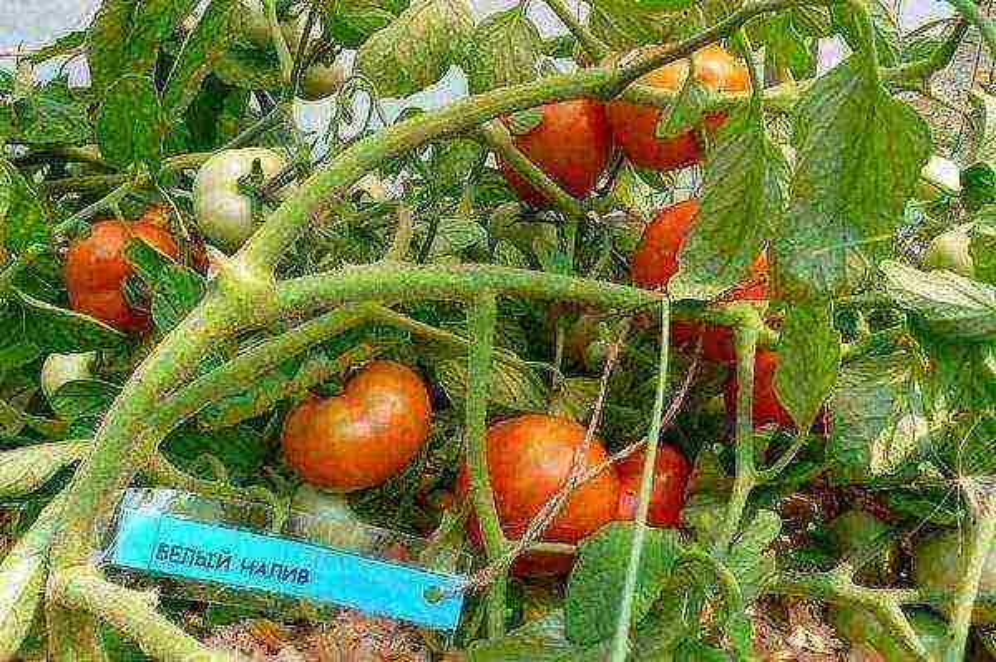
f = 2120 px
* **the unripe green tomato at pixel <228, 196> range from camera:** 937 millimeters.
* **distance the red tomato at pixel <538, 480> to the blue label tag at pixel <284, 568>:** 110 millimeters.
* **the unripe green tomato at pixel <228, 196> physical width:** 45 millimeters.
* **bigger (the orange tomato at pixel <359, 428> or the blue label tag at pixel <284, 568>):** The blue label tag.
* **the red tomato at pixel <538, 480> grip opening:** 64 millimeters.
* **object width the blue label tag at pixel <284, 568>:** 21 millimeters.
